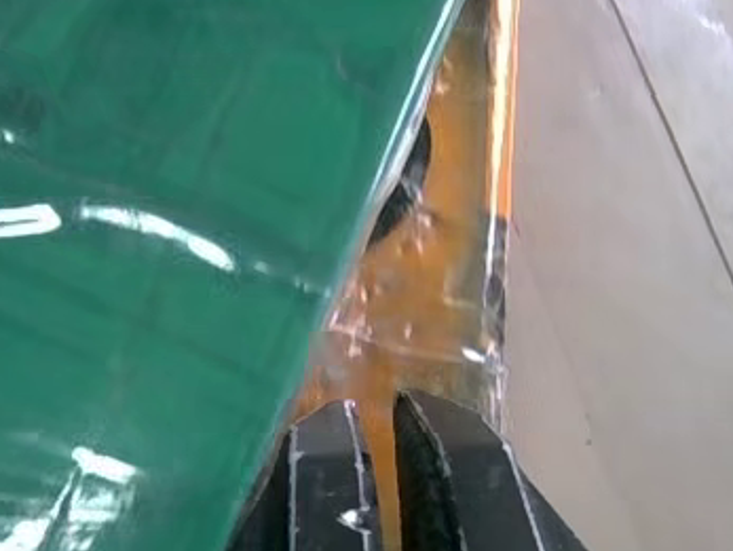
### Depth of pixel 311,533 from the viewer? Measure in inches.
2.8 in

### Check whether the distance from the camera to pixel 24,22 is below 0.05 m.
no

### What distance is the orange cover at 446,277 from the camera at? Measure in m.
0.110 m

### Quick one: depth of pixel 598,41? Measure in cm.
14.6 cm

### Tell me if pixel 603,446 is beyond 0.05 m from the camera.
yes

